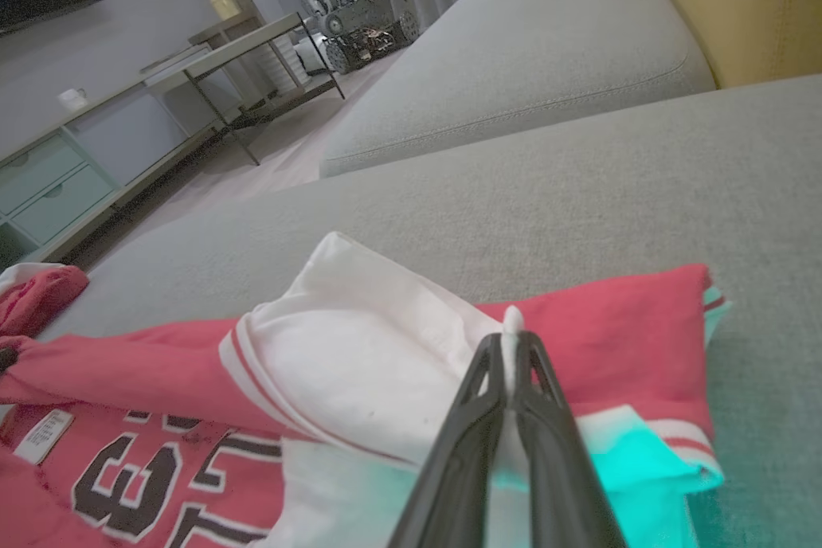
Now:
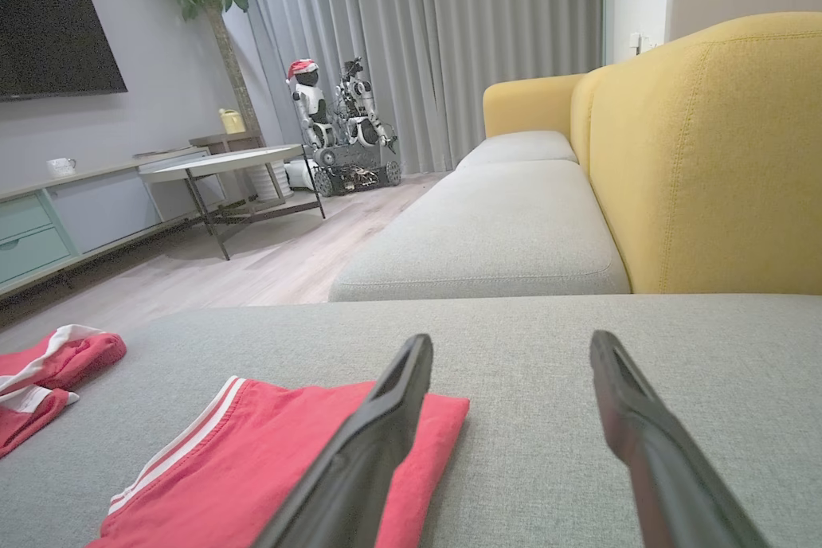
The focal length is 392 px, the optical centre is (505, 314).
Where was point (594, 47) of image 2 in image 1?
out of view
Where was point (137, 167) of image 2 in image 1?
[143, 82]
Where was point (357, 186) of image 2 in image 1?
[373, 54]
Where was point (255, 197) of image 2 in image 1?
[275, 93]
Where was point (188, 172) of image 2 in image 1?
[187, 73]
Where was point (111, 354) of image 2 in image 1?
[67, 289]
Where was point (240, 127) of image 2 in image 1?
[234, 10]
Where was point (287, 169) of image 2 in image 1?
[297, 51]
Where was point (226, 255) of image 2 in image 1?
[255, 160]
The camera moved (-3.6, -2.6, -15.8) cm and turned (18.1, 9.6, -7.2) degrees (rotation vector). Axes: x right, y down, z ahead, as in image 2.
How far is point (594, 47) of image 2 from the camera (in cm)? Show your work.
Match in image 1: out of view, so can't triangulate
Depth ≈ 322.4 cm
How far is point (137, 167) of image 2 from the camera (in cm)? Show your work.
Match in image 1: (143, 82)
Lens distortion: too large to triangulate
Depth ≈ 205.1 cm
